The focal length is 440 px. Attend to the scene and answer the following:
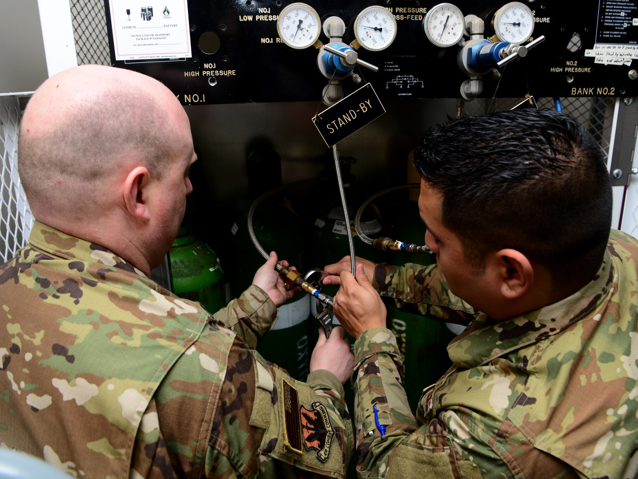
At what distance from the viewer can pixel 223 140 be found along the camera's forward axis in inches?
58.1

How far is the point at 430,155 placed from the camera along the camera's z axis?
2.30ft

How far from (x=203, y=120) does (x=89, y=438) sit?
1095 millimetres

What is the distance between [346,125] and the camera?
2.97 ft

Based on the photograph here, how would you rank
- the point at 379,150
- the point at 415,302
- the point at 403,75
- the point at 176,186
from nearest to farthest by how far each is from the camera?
the point at 176,186 < the point at 403,75 < the point at 415,302 < the point at 379,150

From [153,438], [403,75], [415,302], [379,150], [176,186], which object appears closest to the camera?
[153,438]

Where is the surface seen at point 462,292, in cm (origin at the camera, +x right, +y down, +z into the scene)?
(24, 9, 73)

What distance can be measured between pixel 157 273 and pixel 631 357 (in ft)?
3.00

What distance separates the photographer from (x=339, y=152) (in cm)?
152

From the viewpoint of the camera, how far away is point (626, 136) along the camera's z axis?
3.38ft

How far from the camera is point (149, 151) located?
0.67 meters

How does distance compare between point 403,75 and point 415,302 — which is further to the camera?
point 415,302

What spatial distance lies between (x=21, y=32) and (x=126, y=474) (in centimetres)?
133

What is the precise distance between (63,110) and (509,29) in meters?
0.84

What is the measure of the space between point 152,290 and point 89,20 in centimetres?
58

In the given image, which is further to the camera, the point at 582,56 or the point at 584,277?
the point at 582,56

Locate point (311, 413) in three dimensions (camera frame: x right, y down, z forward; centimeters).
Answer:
(-1, 29, 72)

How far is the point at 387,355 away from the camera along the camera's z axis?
0.85 meters

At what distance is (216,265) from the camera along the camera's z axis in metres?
1.22

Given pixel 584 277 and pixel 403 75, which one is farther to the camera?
pixel 403 75

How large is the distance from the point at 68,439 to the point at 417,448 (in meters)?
0.49

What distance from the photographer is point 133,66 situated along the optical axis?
855 millimetres

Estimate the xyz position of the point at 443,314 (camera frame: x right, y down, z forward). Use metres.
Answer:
(0.30, 0.18, 1.07)
